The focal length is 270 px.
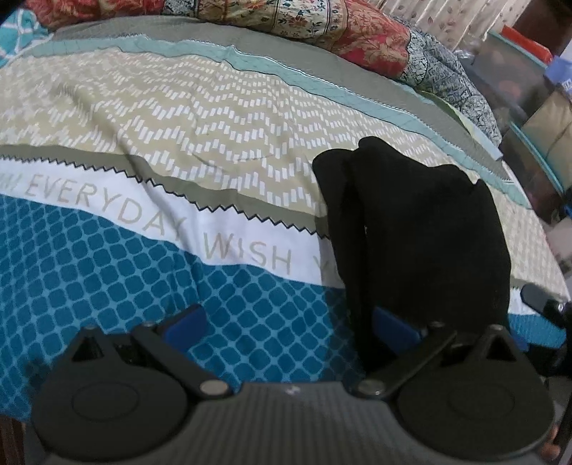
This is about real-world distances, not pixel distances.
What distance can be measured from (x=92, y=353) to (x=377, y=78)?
0.730 meters

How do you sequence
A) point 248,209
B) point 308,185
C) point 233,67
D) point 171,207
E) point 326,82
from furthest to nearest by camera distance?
point 326,82, point 233,67, point 308,185, point 248,209, point 171,207

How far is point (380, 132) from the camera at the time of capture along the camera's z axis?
1.205 feet

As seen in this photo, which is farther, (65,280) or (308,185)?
(308,185)

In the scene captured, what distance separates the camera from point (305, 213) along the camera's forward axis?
0.691 ft

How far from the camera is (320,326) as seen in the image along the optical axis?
16.1 cm

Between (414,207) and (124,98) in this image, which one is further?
(124,98)

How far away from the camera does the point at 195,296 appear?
14.2cm

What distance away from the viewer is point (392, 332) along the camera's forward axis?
0.117m

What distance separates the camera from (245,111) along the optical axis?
0.260m

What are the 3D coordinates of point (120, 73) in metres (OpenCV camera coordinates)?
(-0.217, -0.217, 0.227)

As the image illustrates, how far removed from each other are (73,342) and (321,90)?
446 mm

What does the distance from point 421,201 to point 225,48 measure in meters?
0.425

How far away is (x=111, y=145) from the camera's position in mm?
166

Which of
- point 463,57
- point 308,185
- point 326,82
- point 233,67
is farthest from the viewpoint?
point 463,57

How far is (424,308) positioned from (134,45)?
52.4 cm

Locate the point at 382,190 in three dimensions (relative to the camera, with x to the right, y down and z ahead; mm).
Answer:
(64, -41, 183)

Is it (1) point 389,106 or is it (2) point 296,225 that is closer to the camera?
(2) point 296,225

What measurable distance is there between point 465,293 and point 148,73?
0.396 m

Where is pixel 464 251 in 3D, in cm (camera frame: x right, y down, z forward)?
(11.9, 0.3, 15.9)

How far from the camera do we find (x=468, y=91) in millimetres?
649

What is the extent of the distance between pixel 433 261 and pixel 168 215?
17.5cm

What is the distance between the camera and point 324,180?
225 mm
